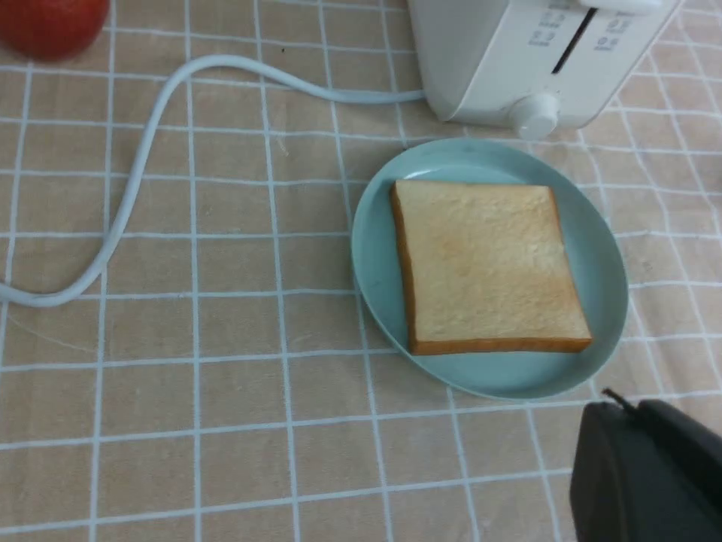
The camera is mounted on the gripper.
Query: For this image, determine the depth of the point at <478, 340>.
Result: The estimated depth of the point at <478, 340> from the camera is 39.9 centimeters.
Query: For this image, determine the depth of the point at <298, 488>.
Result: The estimated depth of the point at <298, 488> from the camera is 35.4 centimeters.
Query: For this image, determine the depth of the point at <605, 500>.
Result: The estimated depth of the point at <605, 500> from the camera is 9.8 centimeters.
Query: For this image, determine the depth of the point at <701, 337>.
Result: The estimated depth of the point at <701, 337> from the camera is 48.6 centimeters.
